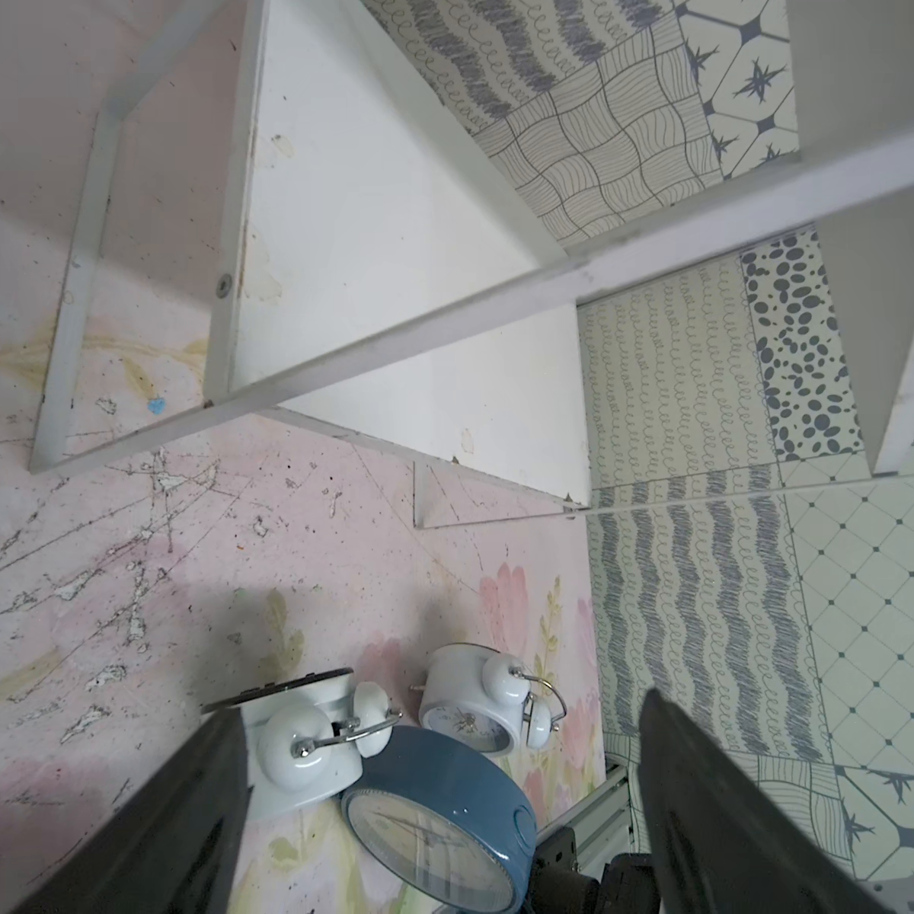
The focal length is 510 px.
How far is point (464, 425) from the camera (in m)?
0.25
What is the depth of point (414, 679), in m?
0.43
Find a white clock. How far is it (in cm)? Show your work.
Position in the image: (479, 702)
Opposite edges: (428, 673), (556, 730)
Size in the image = sqrt((556 - 428)**2 + (730 - 673)**2) = 140 px
Actual size ~ 10.6 cm
Depth = focal length * actual size / size in the image = 510 * 10.6 / 140 = 38.6 cm
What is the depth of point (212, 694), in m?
0.29
